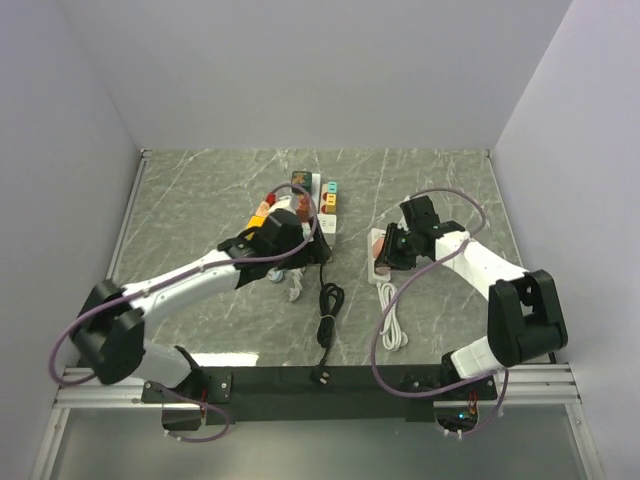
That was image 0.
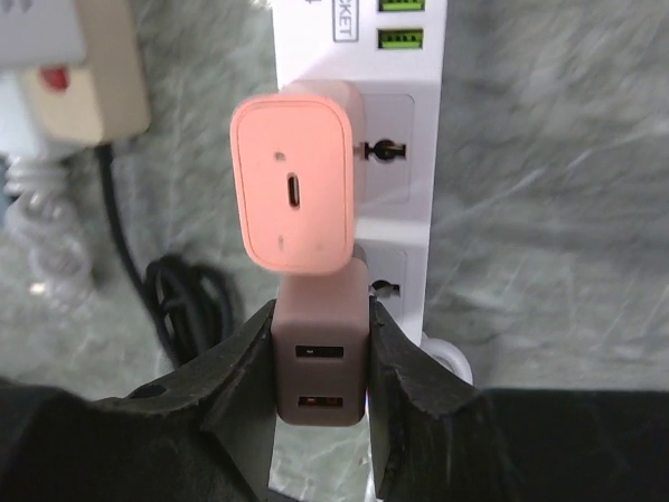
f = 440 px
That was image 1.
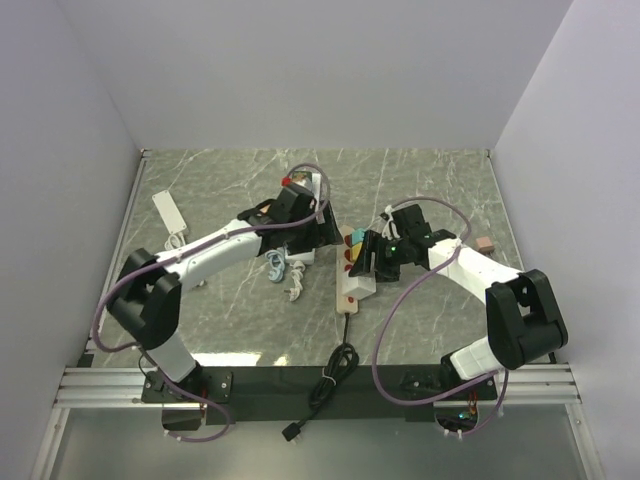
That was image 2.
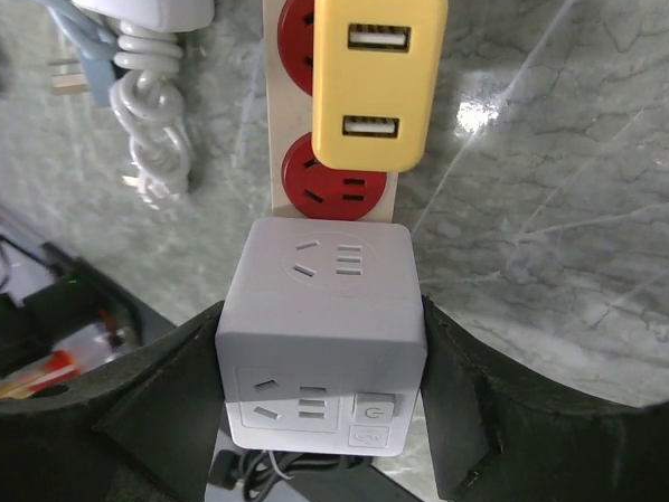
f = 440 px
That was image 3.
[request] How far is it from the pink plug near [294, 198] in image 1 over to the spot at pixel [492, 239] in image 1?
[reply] The distance is about 10.1 cm.
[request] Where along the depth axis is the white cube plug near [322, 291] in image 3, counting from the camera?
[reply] Close to 13.1 cm.
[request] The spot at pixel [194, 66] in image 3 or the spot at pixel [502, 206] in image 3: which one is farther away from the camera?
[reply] The spot at pixel [194, 66] in image 3 lies farther out.
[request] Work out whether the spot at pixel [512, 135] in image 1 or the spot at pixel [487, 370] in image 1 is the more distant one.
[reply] My answer is the spot at pixel [487, 370] in image 1.
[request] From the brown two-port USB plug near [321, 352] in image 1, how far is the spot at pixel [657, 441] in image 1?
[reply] Roughly 8.8 cm.
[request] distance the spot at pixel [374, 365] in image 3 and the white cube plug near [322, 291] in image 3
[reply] I'd say 2.6 cm.
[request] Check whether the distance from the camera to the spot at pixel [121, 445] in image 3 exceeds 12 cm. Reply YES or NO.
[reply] NO
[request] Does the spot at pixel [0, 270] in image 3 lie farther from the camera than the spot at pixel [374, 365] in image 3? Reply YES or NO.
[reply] YES
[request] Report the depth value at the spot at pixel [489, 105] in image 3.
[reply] 14.8 cm from the camera.
